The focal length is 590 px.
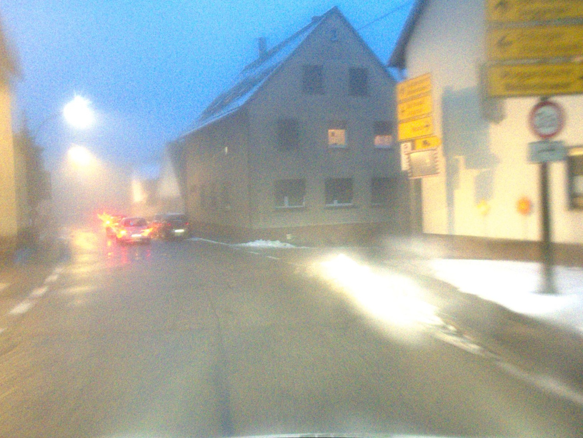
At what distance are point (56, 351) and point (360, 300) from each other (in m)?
5.50

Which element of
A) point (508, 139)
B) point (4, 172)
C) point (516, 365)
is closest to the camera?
point (516, 365)

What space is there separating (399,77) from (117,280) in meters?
9.09

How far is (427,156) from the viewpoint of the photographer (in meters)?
15.1

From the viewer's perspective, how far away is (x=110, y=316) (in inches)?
367

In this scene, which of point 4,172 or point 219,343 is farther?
point 4,172

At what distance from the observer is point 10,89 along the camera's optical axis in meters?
20.5

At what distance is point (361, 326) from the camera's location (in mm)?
8216

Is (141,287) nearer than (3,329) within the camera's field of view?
No

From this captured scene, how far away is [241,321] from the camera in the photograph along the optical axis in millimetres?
8745

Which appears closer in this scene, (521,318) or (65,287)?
(521,318)

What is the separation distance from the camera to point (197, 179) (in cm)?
4105

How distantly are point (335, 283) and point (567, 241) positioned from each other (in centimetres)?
529

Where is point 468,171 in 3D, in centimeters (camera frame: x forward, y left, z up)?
(1569, -478, 121)

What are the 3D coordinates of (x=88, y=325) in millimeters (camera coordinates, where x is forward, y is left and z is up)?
(8646, 2936, -1464)

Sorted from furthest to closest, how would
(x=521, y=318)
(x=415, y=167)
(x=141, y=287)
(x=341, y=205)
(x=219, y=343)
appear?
(x=341, y=205) → (x=415, y=167) → (x=141, y=287) → (x=521, y=318) → (x=219, y=343)

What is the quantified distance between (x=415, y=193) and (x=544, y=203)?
3.80m

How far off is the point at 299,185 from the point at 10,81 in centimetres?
1473

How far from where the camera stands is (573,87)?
8.17 m

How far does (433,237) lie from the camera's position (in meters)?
17.2

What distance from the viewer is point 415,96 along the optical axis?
15.6m

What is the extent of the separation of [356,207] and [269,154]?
19.0 feet

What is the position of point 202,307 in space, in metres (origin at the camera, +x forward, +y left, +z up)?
(10.22, 1.54, -1.45)
